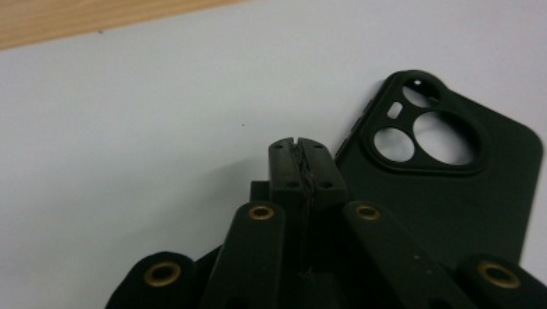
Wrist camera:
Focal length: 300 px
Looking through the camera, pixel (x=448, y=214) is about 0.12 metres away.
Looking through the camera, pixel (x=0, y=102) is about 0.14 metres away.
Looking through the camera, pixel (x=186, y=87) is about 0.15 metres away.
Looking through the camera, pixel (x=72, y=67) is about 0.15 metres away.
